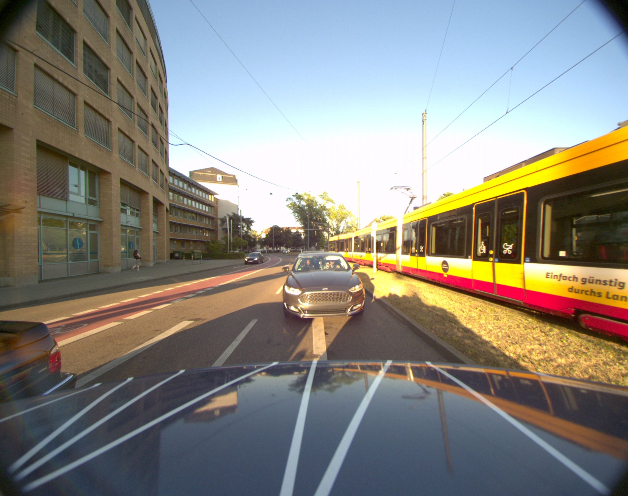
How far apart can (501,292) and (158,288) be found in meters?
13.5

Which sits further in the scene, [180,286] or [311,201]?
[311,201]

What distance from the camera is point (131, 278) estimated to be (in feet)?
43.7

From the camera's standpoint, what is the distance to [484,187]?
6.11 meters

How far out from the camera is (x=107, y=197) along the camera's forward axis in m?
14.8

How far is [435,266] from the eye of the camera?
7.95 metres

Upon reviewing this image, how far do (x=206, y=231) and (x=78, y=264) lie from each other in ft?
140

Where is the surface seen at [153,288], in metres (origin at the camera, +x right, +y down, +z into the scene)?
(-7.93, 1.87, 10.84)

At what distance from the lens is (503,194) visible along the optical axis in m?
5.11

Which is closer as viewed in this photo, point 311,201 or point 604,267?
point 604,267

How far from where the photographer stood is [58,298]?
8390mm

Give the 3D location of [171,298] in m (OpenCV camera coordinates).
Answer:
(-5.34, 1.78, 8.21)

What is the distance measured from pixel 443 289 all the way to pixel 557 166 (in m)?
5.86

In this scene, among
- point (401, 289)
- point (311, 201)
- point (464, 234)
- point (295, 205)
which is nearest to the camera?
point (464, 234)

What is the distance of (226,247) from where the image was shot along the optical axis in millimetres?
43498

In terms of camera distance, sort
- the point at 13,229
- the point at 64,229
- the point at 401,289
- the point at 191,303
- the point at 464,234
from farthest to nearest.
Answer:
the point at 64,229
the point at 13,229
the point at 401,289
the point at 191,303
the point at 464,234

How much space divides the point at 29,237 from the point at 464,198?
17.7 metres

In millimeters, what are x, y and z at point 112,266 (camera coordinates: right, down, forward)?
(-13764, 1066, 14955)

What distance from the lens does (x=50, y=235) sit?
38.1 feet

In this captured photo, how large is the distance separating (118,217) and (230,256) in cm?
2021

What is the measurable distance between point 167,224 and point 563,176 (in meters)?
35.8

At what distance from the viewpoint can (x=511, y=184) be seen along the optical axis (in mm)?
4894

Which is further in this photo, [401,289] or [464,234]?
[401,289]
